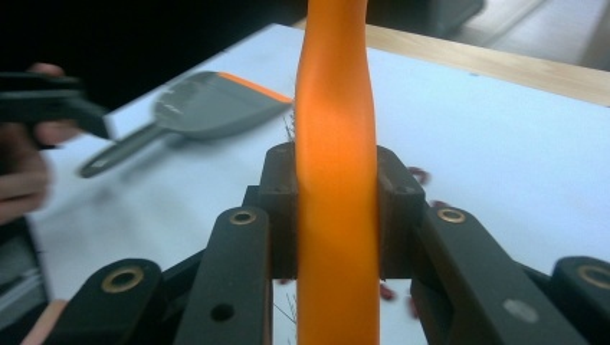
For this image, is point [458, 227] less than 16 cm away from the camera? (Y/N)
Y
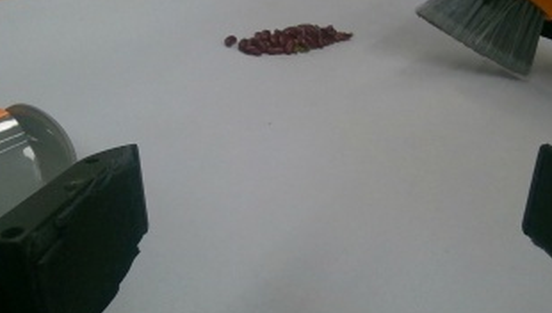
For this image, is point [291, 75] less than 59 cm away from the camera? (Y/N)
Y
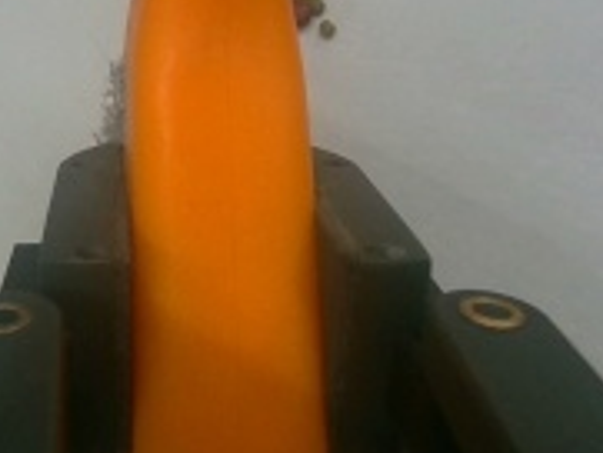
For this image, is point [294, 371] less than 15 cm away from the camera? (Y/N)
Y
